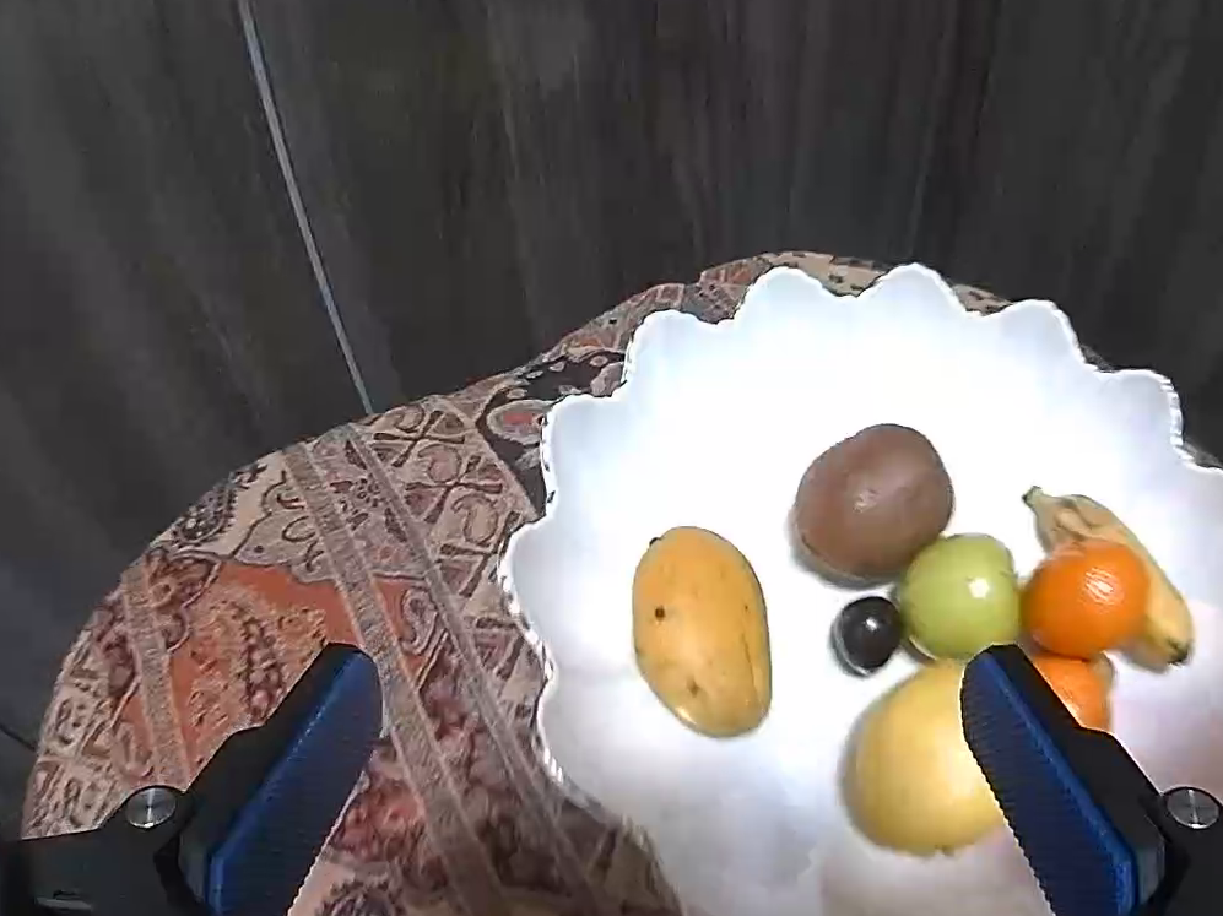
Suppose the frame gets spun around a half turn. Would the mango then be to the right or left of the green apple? right
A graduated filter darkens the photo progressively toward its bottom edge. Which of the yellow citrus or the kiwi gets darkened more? the yellow citrus
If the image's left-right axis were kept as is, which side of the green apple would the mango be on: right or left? left
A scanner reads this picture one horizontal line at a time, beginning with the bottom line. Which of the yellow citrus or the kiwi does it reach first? the yellow citrus
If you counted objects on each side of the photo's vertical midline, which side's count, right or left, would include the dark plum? right
